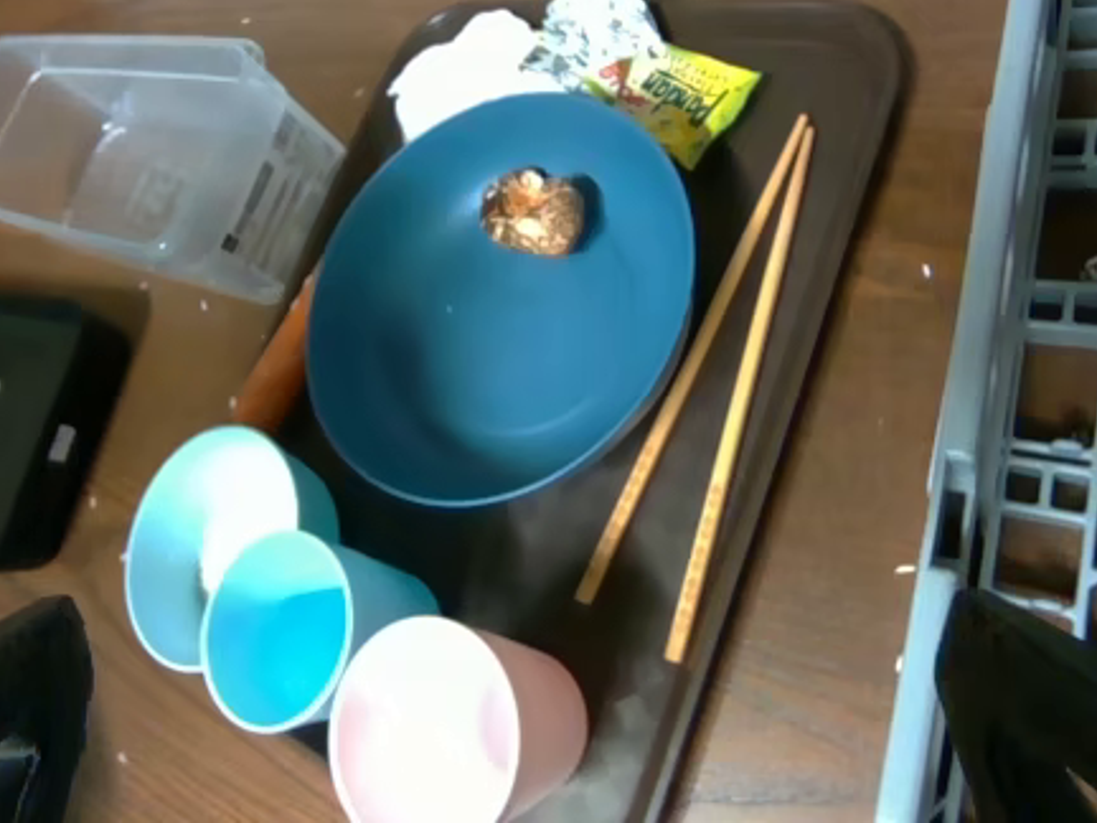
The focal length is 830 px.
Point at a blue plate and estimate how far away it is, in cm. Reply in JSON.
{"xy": [491, 351], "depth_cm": 41.6}
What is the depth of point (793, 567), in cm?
32.1
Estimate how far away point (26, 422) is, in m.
0.585
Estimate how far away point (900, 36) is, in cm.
37.0
